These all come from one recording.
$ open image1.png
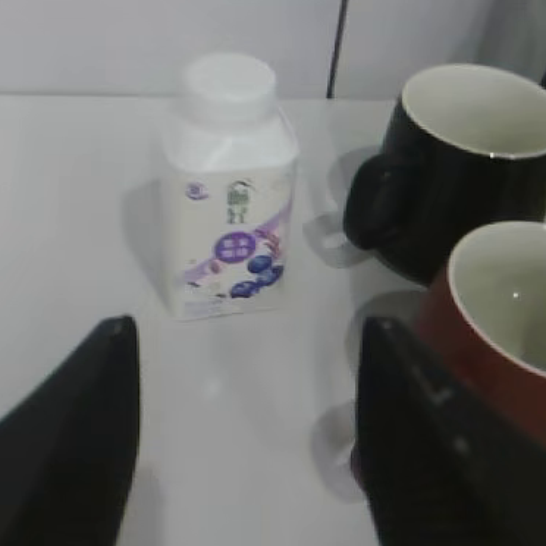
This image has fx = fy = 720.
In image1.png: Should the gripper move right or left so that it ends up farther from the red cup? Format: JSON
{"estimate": "left"}
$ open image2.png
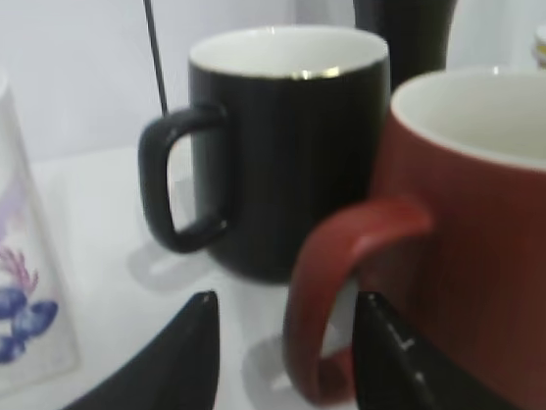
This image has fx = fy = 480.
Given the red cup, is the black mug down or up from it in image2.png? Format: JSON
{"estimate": "up"}
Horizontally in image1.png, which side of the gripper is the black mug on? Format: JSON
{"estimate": "right"}
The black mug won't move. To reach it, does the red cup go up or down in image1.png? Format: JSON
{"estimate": "up"}
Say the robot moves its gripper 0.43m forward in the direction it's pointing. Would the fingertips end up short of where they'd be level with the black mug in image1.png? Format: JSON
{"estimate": false}
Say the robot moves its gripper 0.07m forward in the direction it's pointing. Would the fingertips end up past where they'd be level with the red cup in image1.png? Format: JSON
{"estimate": false}
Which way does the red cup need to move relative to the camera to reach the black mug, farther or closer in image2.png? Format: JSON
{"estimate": "farther"}
